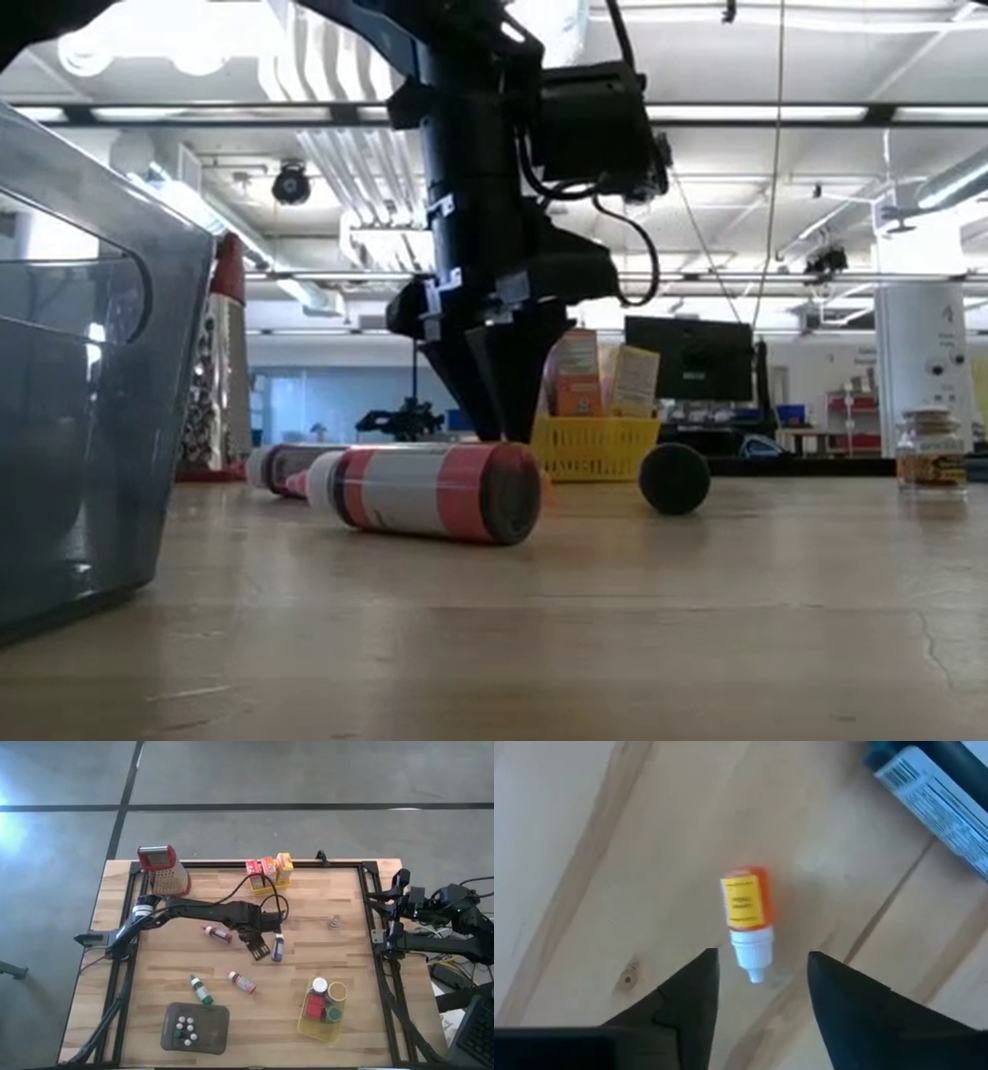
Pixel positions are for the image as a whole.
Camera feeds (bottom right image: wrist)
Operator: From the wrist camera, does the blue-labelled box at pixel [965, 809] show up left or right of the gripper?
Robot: Right for the blue-labelled box at pixel [965, 809].
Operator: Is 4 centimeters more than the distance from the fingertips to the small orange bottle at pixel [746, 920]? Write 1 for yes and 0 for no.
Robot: 1
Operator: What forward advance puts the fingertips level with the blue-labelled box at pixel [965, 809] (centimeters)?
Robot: Around 1.0 centimeters to go.
